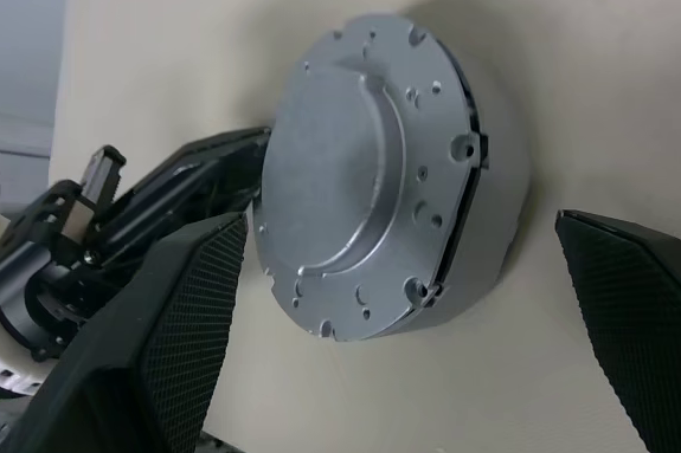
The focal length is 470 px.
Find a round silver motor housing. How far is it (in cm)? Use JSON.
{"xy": [397, 168], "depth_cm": 11.2}
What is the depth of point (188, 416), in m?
0.07
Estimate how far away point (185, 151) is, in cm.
16.0
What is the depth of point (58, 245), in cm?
15.1
